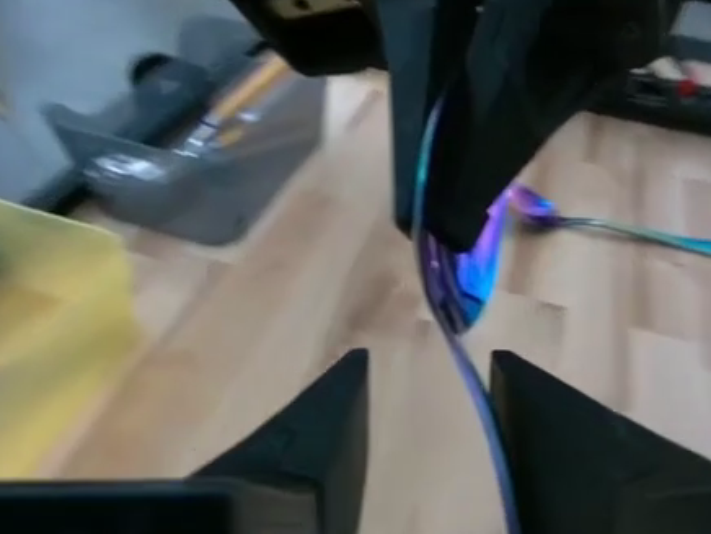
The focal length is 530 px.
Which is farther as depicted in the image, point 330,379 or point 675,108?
point 675,108

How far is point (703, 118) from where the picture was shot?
498mm

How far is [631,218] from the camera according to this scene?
0.415 m

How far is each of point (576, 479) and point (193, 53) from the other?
0.509 m

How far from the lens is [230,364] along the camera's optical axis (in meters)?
0.311

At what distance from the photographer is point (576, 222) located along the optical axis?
0.406 meters

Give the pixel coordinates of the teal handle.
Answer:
(473, 382)

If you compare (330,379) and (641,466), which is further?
(330,379)

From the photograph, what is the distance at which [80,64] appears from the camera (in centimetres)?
241.5

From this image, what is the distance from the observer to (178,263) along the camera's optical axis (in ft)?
1.208

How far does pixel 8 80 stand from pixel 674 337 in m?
2.686

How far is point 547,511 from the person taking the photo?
0.074m

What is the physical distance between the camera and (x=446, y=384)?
0.304m

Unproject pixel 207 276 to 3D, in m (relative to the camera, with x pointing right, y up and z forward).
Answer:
(-0.099, -0.007, 0.360)

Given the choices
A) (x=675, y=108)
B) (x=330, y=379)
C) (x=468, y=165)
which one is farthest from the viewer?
(x=675, y=108)

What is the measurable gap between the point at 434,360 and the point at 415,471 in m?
0.071

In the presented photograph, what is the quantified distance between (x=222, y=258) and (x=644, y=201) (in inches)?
13.54

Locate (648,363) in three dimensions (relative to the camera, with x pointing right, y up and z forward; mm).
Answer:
(182, -60, 316)
